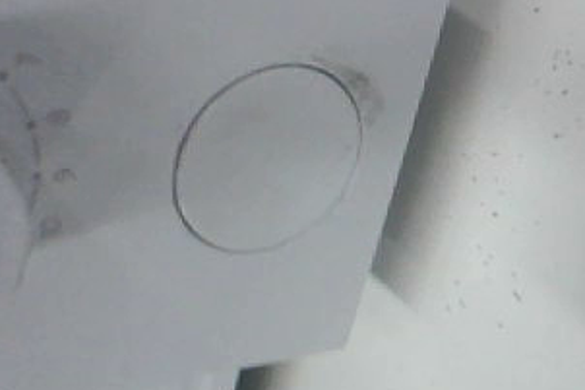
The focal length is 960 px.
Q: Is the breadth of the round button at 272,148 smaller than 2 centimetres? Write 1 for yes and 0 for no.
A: 0
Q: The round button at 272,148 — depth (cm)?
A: 16.1 centimetres
